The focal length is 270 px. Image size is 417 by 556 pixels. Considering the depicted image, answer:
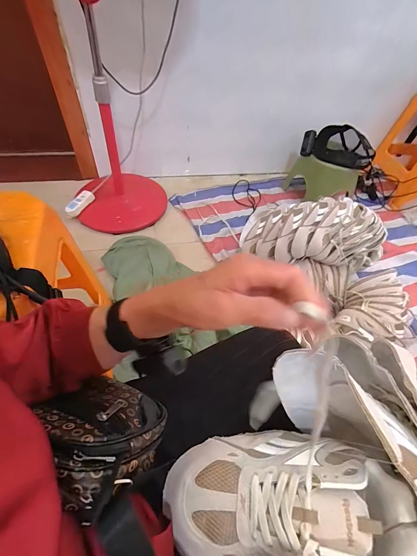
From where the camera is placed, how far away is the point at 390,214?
135.9 centimetres

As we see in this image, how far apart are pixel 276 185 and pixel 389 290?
2.935 ft

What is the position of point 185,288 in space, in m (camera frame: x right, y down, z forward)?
(-0.019, 0.009, 0.225)

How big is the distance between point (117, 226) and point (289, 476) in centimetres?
112.6

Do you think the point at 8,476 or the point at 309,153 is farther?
the point at 309,153

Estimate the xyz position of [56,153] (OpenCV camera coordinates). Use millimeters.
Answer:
(-1039, -847, 1870)

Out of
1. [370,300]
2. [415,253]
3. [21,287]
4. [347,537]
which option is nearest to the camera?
[347,537]

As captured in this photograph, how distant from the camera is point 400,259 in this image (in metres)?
1.17

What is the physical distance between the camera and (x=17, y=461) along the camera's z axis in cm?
19.0

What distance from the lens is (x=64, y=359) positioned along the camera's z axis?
30.6 cm

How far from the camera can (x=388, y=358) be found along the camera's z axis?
42.8 cm

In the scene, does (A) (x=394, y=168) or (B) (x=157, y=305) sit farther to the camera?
(A) (x=394, y=168)

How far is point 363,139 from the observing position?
1.15 m

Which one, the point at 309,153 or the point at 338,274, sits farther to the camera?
the point at 309,153

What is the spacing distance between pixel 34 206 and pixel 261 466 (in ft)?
1.80

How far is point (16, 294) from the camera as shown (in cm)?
38.2

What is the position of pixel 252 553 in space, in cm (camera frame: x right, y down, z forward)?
(4.5, 28.3, 28.1)

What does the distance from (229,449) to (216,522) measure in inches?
2.74

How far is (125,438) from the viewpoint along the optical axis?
0.26 m

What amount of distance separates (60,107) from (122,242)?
104.5 cm

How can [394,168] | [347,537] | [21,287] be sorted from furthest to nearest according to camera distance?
[394,168] > [21,287] > [347,537]

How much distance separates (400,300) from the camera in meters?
0.80

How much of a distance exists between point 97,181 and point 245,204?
0.77 metres
